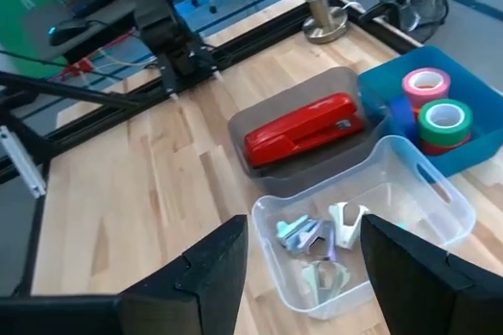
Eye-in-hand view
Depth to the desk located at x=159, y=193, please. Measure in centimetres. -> Roughly 52.6 cm.
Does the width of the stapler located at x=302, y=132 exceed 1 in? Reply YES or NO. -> YES.
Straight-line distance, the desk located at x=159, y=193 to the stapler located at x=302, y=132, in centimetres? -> It's about 26.8 cm.
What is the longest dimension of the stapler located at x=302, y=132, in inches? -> Approximately 6.8 in.
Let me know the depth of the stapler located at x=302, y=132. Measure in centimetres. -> Somewhere near 44.2 cm.
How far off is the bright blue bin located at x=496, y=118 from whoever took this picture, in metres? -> That's 0.375 m.
